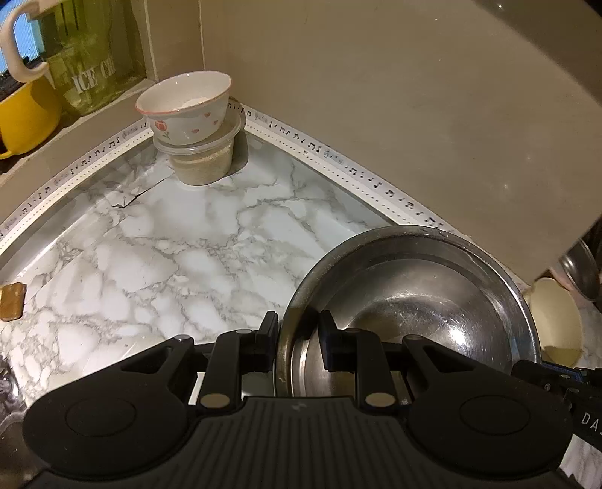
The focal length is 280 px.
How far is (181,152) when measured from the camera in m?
0.279

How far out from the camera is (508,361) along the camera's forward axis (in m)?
0.145

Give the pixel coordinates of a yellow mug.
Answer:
(22, 116)

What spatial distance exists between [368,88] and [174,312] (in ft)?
0.882

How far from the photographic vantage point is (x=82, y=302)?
23.8cm

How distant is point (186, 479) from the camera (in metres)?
0.035

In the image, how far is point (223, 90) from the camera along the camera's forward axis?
0.251 meters

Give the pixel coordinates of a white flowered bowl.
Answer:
(184, 107)

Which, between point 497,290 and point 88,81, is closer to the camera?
point 497,290

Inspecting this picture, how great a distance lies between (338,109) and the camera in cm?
24.5

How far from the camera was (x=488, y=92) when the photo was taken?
140 millimetres

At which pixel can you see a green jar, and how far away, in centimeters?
(94, 63), 20.3 centimeters

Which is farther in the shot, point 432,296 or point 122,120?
point 122,120

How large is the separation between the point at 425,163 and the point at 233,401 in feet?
0.758

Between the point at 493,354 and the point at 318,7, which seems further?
the point at 318,7

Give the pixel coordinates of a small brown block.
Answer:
[13,307]

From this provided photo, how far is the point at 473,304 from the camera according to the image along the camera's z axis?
0.172 meters

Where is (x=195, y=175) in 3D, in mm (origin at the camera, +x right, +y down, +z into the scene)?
(-129, -94, 327)

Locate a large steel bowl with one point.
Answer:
[414,301]

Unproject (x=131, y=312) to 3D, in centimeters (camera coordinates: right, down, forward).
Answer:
(-16.6, 6.2, 24.1)

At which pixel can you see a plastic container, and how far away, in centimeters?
[201,165], 31.8 centimeters

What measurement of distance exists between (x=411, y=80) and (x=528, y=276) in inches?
7.96

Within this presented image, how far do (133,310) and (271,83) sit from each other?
28.4 centimetres
